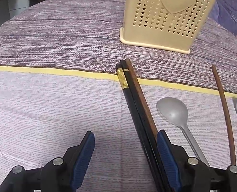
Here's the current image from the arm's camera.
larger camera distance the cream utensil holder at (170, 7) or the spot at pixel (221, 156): the cream utensil holder at (170, 7)
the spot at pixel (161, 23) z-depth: 19.9 centimeters
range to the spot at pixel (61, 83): 16.7 centimeters
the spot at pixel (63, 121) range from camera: 13.7 centimeters
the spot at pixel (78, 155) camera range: 8.5 centimeters
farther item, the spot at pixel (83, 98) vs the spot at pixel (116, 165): the spot at pixel (83, 98)
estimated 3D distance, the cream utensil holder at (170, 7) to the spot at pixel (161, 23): 3.1 centimeters
